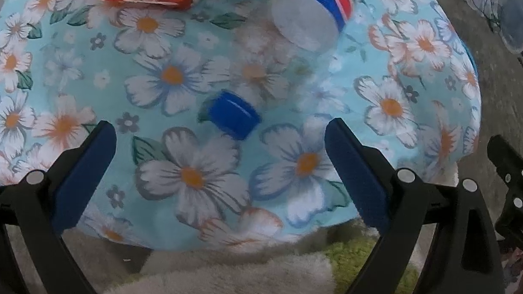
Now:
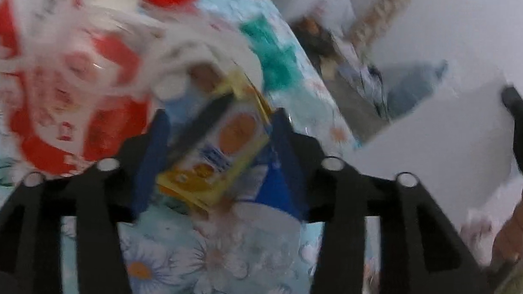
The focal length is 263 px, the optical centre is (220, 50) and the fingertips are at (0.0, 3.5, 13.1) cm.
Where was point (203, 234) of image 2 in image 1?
[244, 47]
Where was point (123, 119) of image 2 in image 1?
out of view
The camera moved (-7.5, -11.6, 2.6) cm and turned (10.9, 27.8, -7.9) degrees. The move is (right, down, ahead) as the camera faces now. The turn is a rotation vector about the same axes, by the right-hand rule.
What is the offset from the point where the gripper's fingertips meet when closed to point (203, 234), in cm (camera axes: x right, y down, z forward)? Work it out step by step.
Same point in image 1: (244, 47)
Lens distortion: too large to triangulate
Depth by eye ≈ 17.6 cm
Right of the camera ≈ -1.4 cm
Down from the camera ≈ 15.0 cm
From the fingertips = (right, down, depth) - fingertips = (-1.4, 15.0, 17.6) - (0.0, 3.5, 13.1) = (-1.4, 11.5, 4.5) cm
Between the fingers? no
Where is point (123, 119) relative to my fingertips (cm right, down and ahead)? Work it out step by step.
Same point in image 1: out of view, so can't triangulate
Depth by eye ≈ 20.7 cm
Right of the camera ≈ -8.3 cm
Down from the camera ≈ 5.8 cm
From the fingertips = (right, down, depth) - fingertips = (-8.3, 5.8, 20.7) - (0.0, 3.5, 13.1) = (-8.3, 2.3, 7.6) cm
Between the fingers? no
